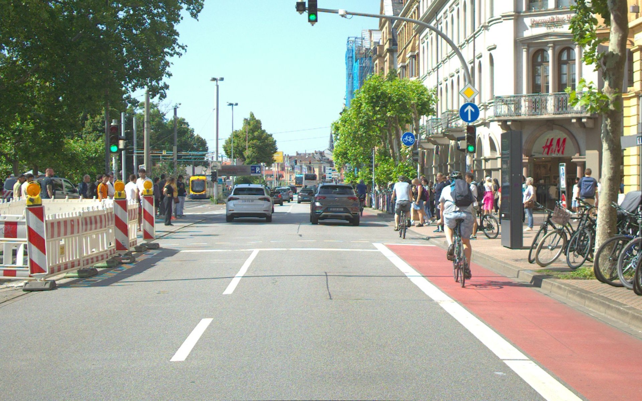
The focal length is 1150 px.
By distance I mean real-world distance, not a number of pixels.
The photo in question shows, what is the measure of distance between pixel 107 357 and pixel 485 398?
3.60m

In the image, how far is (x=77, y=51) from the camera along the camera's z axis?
45.1 metres

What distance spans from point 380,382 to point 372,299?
239 inches

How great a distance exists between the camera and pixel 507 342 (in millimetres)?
11002

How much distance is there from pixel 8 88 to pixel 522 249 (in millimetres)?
27438

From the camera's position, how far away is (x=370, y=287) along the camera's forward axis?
16550 millimetres

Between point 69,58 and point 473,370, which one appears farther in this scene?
point 69,58

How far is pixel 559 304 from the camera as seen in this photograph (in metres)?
14.8

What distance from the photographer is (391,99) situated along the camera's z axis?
58411mm

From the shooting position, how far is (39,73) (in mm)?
47142

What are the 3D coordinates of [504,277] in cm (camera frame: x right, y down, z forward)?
(304, 133, 1881)

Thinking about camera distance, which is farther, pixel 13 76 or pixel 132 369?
pixel 13 76

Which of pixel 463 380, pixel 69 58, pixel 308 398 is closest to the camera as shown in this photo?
pixel 308 398

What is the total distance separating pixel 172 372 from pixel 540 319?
5.32 m

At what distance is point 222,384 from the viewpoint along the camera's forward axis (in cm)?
841

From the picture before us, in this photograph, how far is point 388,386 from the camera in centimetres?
851

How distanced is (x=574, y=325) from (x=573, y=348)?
1.88 m

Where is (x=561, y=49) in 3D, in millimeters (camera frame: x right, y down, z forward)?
(11006, -6638, 51999)

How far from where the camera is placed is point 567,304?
14.7m

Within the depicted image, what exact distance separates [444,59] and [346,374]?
6898 cm

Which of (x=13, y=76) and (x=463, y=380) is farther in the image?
(x=13, y=76)

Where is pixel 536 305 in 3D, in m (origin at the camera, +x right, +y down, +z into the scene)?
(2.75, 1.37, 14.48)

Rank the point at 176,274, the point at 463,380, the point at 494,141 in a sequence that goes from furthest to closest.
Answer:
the point at 494,141 > the point at 176,274 > the point at 463,380
